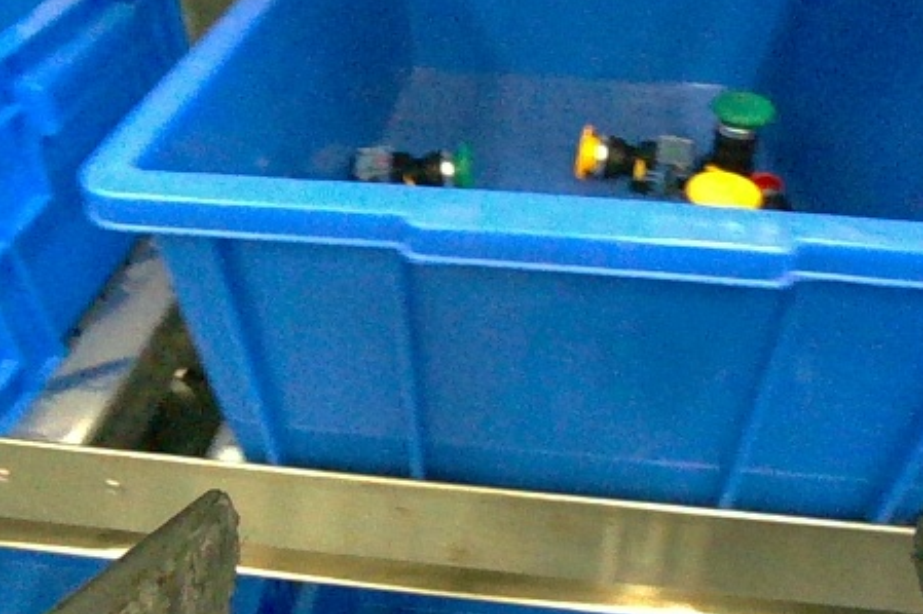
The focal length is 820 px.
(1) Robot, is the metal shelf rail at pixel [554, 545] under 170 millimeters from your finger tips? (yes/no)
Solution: no
